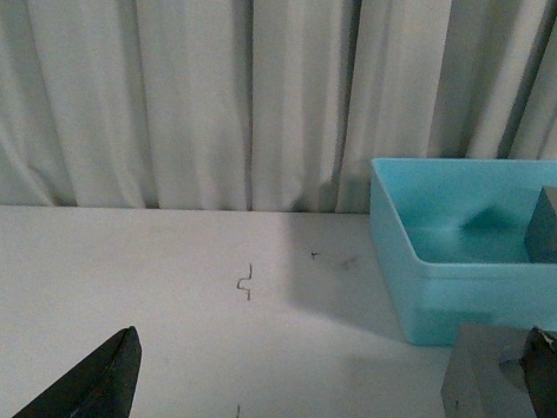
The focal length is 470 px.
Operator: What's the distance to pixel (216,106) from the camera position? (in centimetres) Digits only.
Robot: 59.6
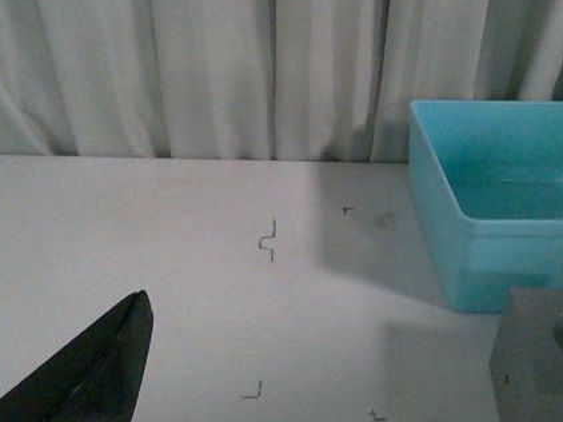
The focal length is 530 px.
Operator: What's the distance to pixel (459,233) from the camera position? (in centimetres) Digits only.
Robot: 41.1
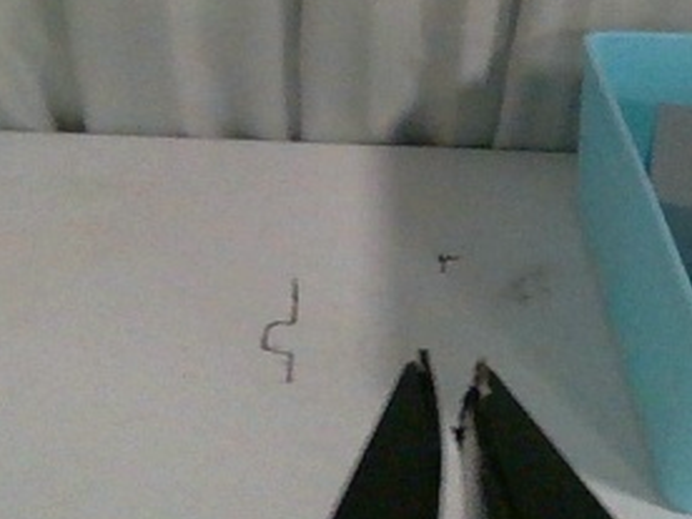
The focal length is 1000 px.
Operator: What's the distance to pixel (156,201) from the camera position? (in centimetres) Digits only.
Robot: 57.2
